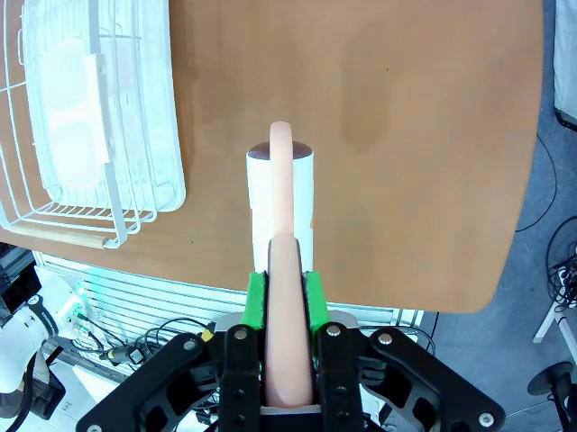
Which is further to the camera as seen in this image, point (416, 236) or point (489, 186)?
point (416, 236)

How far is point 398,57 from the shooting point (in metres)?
0.306

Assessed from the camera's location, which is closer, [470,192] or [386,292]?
[470,192]

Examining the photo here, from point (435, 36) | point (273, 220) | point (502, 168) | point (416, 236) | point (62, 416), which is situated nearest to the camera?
point (273, 220)

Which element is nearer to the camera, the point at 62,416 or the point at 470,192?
the point at 470,192

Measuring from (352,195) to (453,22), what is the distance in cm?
23.6

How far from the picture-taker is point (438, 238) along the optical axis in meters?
0.382

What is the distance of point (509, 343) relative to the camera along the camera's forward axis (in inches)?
53.15

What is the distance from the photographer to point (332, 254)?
42.7cm

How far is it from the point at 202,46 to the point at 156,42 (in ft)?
0.199

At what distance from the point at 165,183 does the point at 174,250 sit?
0.386 ft

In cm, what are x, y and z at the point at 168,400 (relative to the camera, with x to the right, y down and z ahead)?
(-4.0, 5.9, 9.2)

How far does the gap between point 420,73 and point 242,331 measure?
320 mm

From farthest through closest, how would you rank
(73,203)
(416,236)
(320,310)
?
(73,203) → (416,236) → (320,310)

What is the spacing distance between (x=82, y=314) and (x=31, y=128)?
533 mm

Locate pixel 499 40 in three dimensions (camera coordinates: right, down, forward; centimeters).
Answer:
(23.1, -19.8, 26.5)

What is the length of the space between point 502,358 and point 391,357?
1851 millimetres

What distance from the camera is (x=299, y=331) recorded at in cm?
12.0

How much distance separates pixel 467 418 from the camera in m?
0.074

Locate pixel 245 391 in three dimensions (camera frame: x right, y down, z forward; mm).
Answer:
(-13, 51, 89)

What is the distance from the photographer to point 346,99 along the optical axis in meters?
0.340

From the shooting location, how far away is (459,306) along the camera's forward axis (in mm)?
416

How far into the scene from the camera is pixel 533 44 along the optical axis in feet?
0.832
